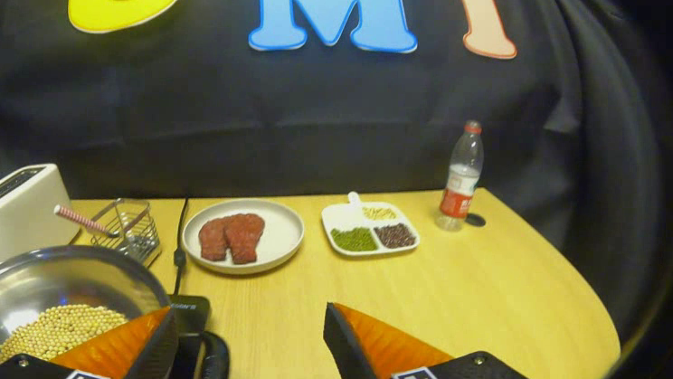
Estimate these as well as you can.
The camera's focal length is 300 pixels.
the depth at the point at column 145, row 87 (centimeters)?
47.2 cm
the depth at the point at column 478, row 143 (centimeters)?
49.8 cm
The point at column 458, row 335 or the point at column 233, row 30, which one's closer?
the point at column 458, row 335
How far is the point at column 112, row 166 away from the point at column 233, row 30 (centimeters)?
45.0 cm
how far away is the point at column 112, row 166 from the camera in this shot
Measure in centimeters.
52.5 cm
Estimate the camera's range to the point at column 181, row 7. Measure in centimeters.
41.5 cm
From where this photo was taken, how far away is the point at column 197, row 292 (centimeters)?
35.6 cm
